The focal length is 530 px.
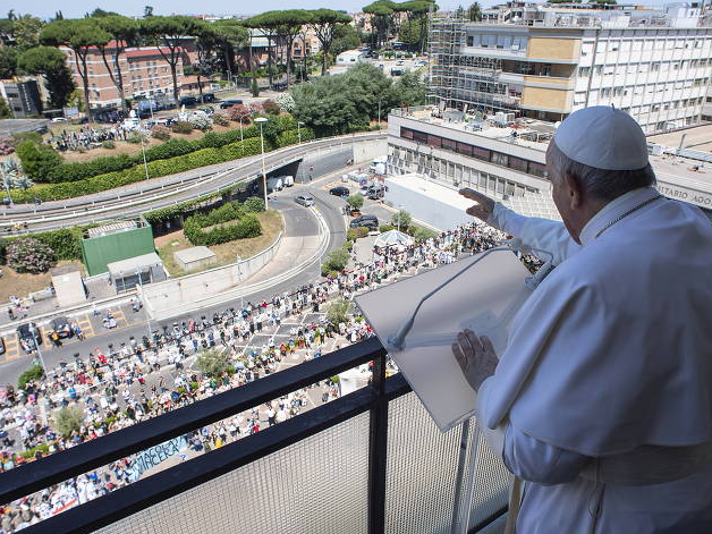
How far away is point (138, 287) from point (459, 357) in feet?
61.2

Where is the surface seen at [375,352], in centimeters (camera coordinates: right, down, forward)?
(5, 22, 137)

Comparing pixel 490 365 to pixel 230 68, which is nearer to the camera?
pixel 490 365

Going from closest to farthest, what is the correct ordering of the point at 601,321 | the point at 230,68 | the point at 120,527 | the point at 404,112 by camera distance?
the point at 601,321
the point at 120,527
the point at 404,112
the point at 230,68

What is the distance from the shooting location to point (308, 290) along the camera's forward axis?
17.5 meters

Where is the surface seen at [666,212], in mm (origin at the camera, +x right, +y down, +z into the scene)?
(576, -101, 1001)

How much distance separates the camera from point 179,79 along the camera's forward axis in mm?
47772

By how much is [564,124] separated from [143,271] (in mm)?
19110

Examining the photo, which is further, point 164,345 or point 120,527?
point 164,345

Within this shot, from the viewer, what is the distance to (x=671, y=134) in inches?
990

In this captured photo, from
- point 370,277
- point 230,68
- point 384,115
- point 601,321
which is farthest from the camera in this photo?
point 230,68

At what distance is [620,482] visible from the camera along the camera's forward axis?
1.00 meters

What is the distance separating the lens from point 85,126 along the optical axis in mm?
33729

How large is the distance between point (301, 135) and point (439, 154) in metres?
10.4

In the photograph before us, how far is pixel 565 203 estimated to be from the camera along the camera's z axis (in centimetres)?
115

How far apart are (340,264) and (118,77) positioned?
28.5 metres

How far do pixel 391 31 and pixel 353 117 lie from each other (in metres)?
39.4

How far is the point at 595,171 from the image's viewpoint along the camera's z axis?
1.07m

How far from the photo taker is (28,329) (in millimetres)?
15641

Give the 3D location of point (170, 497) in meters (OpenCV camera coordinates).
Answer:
(-0.43, 0.54, 1.22)

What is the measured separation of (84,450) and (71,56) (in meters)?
48.7

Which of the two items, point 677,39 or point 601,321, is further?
point 677,39

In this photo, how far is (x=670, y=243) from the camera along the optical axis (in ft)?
3.10
